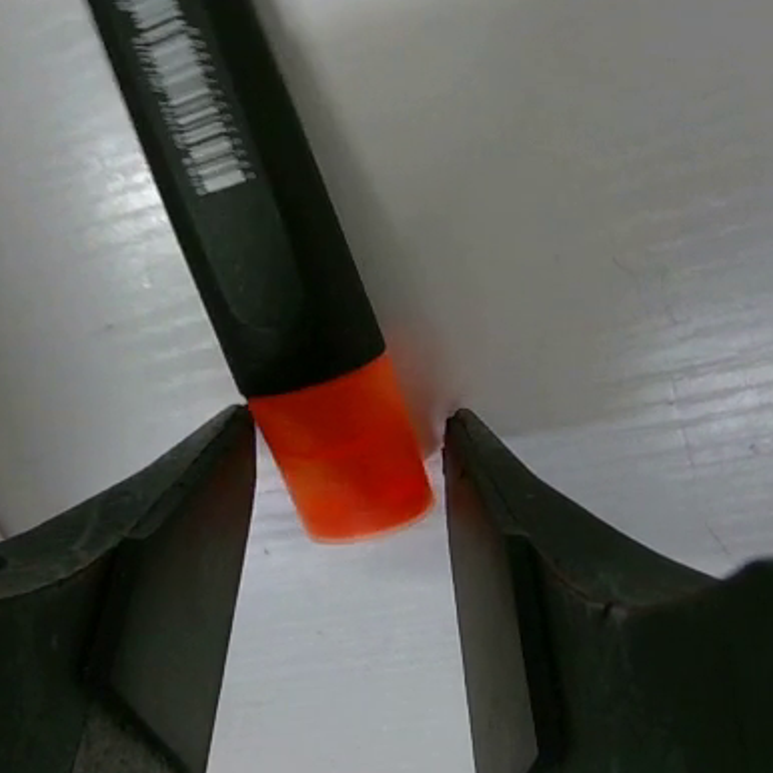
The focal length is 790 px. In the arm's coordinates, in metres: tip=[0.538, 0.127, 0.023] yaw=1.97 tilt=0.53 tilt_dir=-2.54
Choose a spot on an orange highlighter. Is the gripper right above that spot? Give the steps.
Orange highlighter: at (197, 75)
Spot straight below the gripper: (347, 425)
Error right in the picture: about -0.019 m
Error up in the picture: about 0.063 m
Picture right, in the arm's axes = (cos(yaw), sin(yaw)) = (cos(1.97), sin(1.97)) = (-0.389, 0.921)
Picture up, in the arm's axes = (-sin(yaw), cos(yaw)) = (-0.921, -0.389)
Move = error right * picture right + error up * picture up = -0.019 * (-0.389, 0.921) + 0.063 * (-0.921, -0.389) = (-0.051, -0.042) m
New position = tip + move = (0.538, 0.127) + (-0.051, -0.042) = (0.487, 0.085) m
Distance to move = sqrt((-0.051)^2 + (-0.042)^2) = 0.066 m
Lined up (within 0.02 m)? 0.066 >= 0.02, so no
